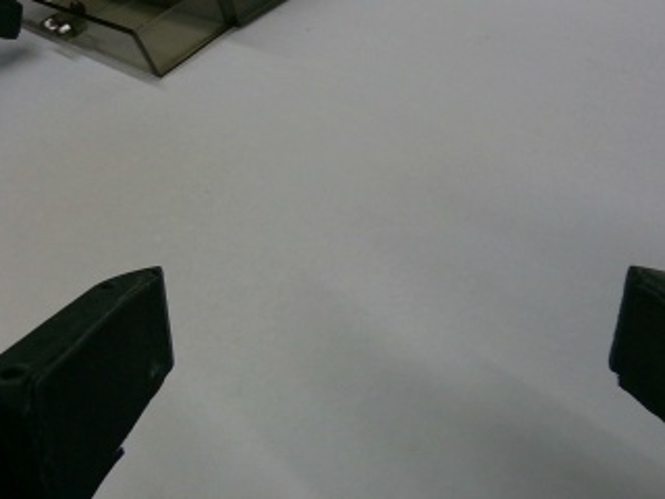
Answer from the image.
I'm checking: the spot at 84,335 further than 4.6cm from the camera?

yes

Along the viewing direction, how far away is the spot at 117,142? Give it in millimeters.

Around 250mm.

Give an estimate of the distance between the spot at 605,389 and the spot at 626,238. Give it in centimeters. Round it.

I get 6cm.

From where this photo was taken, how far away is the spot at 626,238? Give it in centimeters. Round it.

Somewhere near 15cm.

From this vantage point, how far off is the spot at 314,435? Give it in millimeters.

Its depth is about 129mm.

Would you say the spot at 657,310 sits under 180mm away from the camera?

yes

